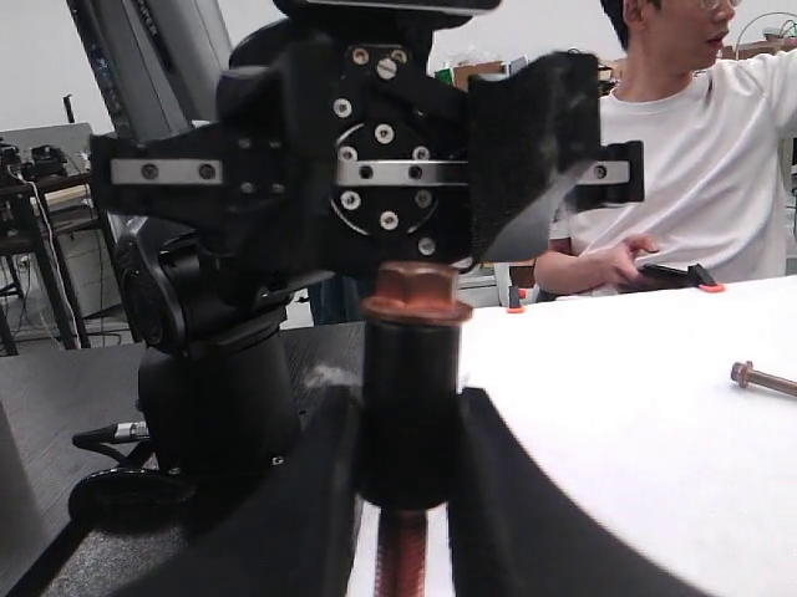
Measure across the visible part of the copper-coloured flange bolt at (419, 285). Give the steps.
True size ≈ 1.1 cm
Edges: (416, 324), (421, 263)
Size in pixels = √((421 − 416)² + (324 − 263)²) = 61 px
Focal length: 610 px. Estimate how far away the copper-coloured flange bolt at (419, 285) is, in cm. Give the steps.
Depth = focal length × true size / size in pixels = 610 × 1.1 / 61 = 11.0 cm
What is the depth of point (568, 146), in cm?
12.8
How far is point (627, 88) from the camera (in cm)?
93.6
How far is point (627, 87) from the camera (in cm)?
93.6
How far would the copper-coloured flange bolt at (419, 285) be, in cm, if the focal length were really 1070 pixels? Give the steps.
Depth = focal length × true size / size in pixels = 1070 × 1.1 / 61 = 19.3 cm
